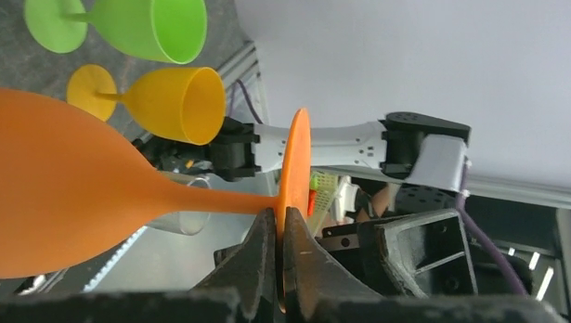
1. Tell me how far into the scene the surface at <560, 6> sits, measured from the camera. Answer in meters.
0.613
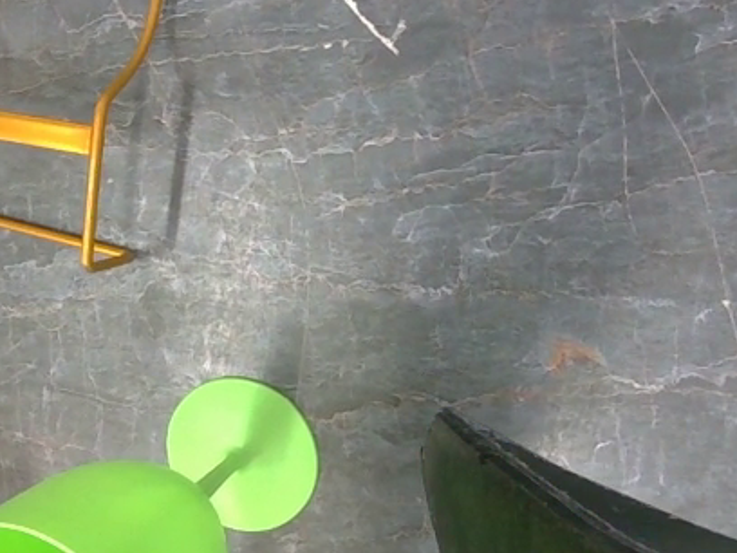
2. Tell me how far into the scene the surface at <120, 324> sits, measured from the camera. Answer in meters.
0.361
